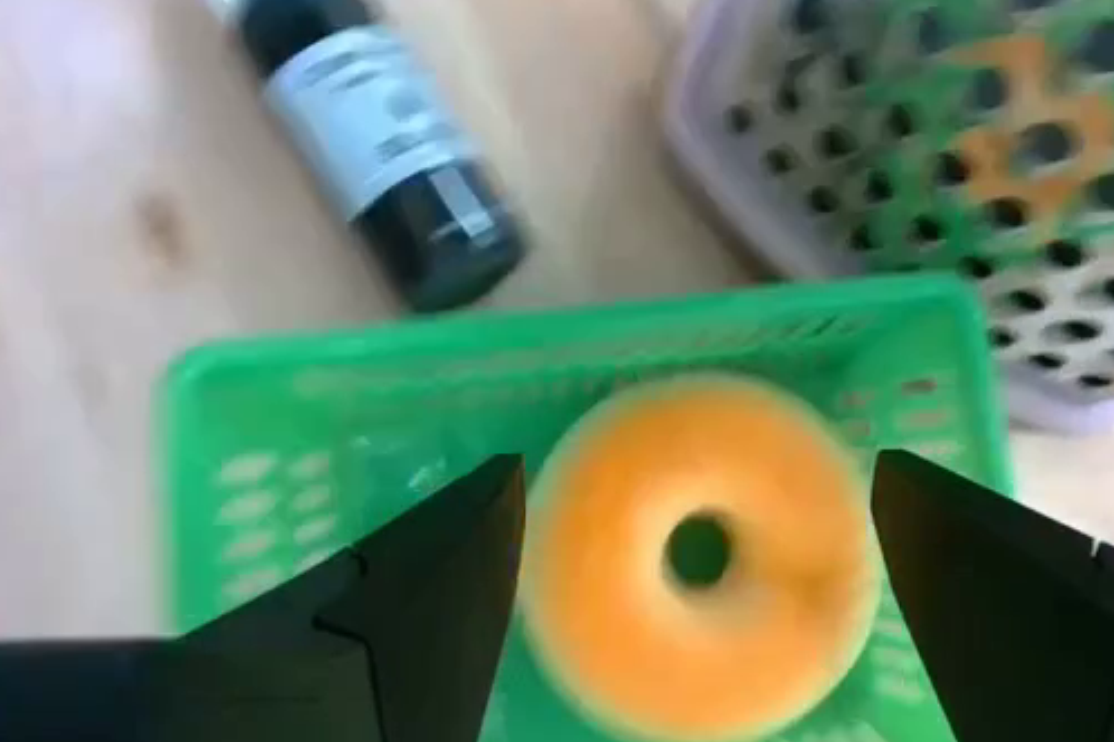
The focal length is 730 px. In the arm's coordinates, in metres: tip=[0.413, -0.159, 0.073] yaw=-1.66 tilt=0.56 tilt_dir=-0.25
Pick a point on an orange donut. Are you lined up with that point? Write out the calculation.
Orange donut: at (696, 557)
Where the gripper would land: (677, 495)
Error right in the image ≈ 0.005 m
Error up in the image ≈ -0.014 m
Image right, in the arm's axes = (cos(yaw), sin(yaw)) = (cos(-1.66), sin(-1.66)) = (-0.089, -0.996)
Image up, in the arm's axes = (-sin(yaw), cos(yaw)) = (0.996, -0.089)
Move = error right × image right + error up × image up = 0.005 × (-0.089, -0.996) + (-0.014) × (0.996, -0.089) = (-0.014, -0.004) m
New position = tip + move = (0.413, -0.159) + (-0.014, -0.004) = (0.399, -0.163) m
Length of the move = √((-0.014)² + (-0.004)²) = 0.015 m
Lined up (within 0.02 m)? 0.015 < 0.02, so yes
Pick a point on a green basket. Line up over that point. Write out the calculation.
Green basket: at (450, 423)
Where the gripper would land: (677, 495)
Error right in the image ≈ -0.053 m
Error up in the image ≈ 0.018 m
Image right, in the arm's axes = (cos(yaw), sin(yaw)) = (cos(-1.66), sin(-1.66)) = (-0.089, -0.996)
Image up, in the arm's axes = (-sin(yaw), cos(yaw)) = (0.996, -0.089)
Move = error right × image right + error up × image up = -0.053 × (-0.089, -0.996) + 0.018 × (0.996, -0.089) = (0.023, 0.051) m
New position = tip + move = (0.413, -0.159) + (0.023, 0.051) = (0.436, -0.108) m
Length of the move = √(0.023² + 0.051²) = 0.056 m
Lined up to begin with (within 0.02 m)? 0.056 ≥ 0.02, so no
